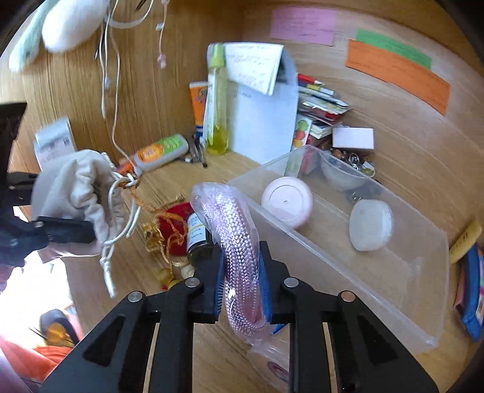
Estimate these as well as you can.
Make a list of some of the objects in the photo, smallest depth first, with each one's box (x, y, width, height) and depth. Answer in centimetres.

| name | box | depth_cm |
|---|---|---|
| round pink container | [261, 177, 52, 51] | 20.0 |
| small white box | [332, 127, 42, 23] | 24.7 |
| orange tube | [189, 82, 19, 45] | 33.6 |
| yellow-green spray bottle | [206, 43, 23, 111] | 34.0 |

